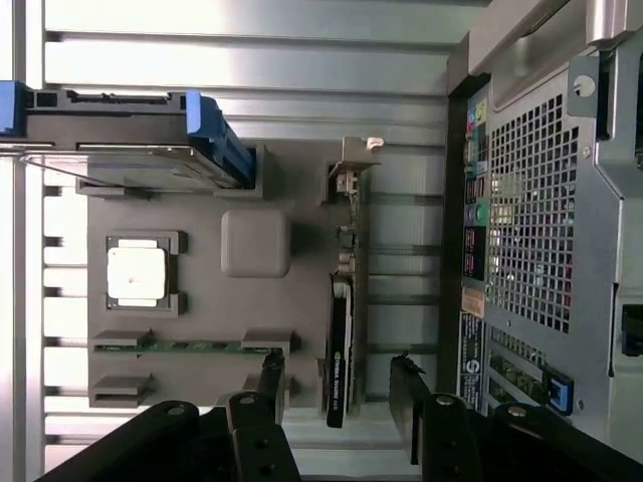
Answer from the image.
Order the gpu at column 339, row 336 and the point at column 412, row 108 by distance to the camera: which is closest?
1) the gpu at column 339, row 336 2) the point at column 412, row 108
1)
how far away is the point at column 417, row 242 from the camera in this shot
1) 19 centimetres 2) 31 centimetres
2)
What is the direct line distance between the point at column 370, row 45 and the gpu at column 339, row 336?
1) 137 centimetres 2) 41 centimetres 3) 23 centimetres 4) 75 centimetres
3)
